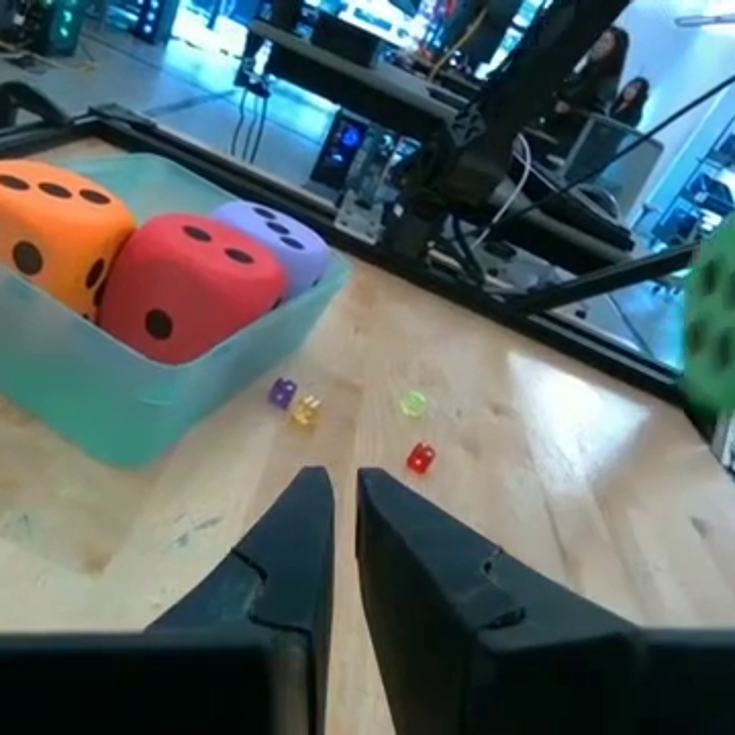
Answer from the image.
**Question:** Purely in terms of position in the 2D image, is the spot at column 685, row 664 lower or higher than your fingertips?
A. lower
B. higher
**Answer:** A. lower

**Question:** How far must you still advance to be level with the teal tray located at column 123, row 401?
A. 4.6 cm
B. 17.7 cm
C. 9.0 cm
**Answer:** B. 17.7 cm

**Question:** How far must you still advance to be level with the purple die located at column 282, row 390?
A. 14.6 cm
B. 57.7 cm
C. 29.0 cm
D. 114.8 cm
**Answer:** C. 29.0 cm

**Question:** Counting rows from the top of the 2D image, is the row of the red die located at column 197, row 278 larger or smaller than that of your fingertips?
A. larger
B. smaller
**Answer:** B. smaller

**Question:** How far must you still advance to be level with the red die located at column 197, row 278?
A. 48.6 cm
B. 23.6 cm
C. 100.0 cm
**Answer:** B. 23.6 cm

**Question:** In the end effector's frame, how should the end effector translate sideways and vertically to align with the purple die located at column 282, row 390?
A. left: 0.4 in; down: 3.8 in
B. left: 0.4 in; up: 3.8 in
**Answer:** A. left: 0.4 in; down: 3.8 in

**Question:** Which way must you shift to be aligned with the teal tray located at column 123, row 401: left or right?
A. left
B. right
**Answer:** A. left

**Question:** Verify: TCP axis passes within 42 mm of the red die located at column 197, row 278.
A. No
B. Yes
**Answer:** A. No

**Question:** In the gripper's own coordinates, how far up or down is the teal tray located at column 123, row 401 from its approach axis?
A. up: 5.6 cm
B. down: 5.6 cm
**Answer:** B. down: 5.6 cm

